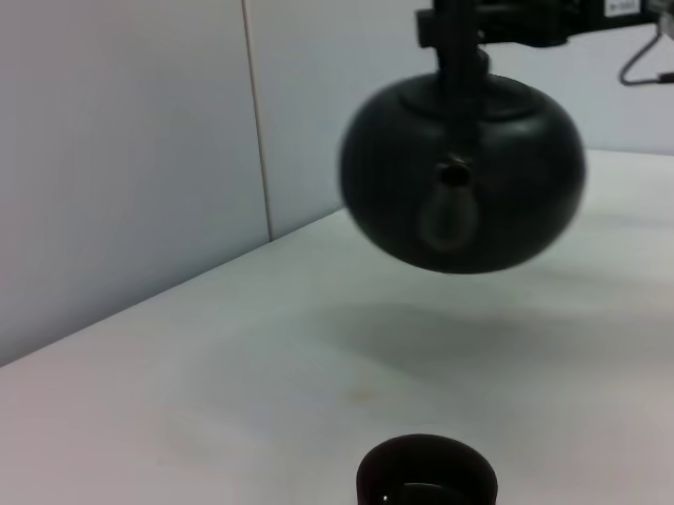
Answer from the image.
Estimate the distance from the camera to the teapot located at (463, 174). Tell me briefly. Depth: 0.281 metres.
From where the camera sits, does the pale wall located at (127, 158) lie nearer than the surface at (337, 100)? Yes
hey which is further back, the surface at (275, 419) or the surface at (342, 223)
Answer in a sentence. The surface at (342, 223) is farther.
distance the pale wall located at (127, 158) and the teapot located at (463, 174)
Tell me briefly. About 0.262 metres, straight-line.
Work out which of the surface at (141, 185) and the surface at (665, 155) is closer to the camera. Answer in a sentence. The nearer one is the surface at (141, 185).
How long would a straight line from the surface at (665, 155) to the surface at (131, 311) be? Tell me briefly. Estimated: 0.599 metres.
Distance of the surface at (131, 311) from the lens? Tell me briefly. About 0.460 metres from the camera.
How far do you reckon the surface at (275, 419) is from the surface at (493, 282)? Tell me briefly. 0.203 metres or so.
